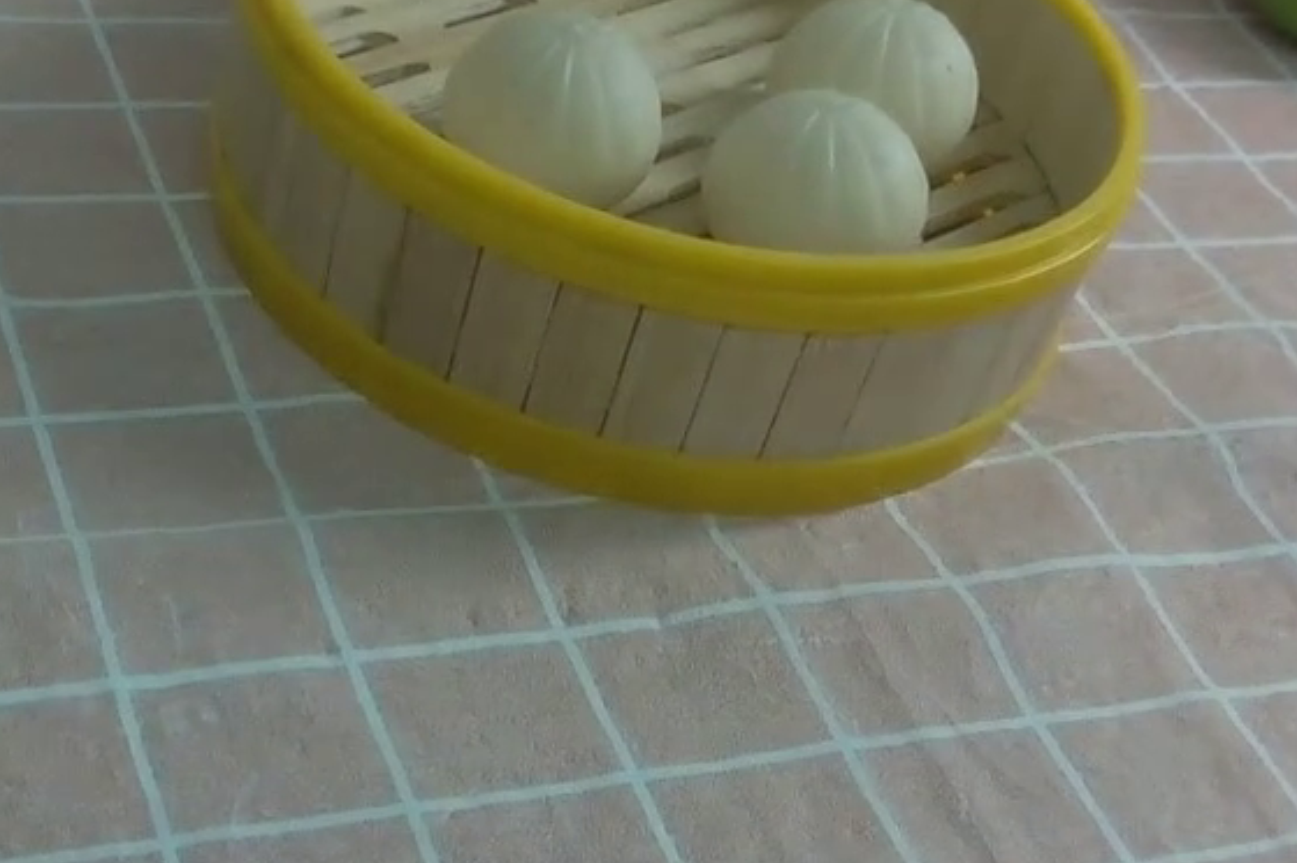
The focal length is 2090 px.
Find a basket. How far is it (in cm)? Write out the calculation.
Position in the image: (680, 372)
Endpoints: (224, 80), (1120, 221)
Size in the image = √((1120 − 224)² + (221 − 80)²) = 907 px
True size ≈ 20.8 cm
Distance = focal length × true size ÷ size in the image = 2090 × 20.8 ÷ 907 = 47.9 cm
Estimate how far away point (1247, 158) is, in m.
0.65
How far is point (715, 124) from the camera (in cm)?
51.9
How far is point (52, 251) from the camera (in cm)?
49.8
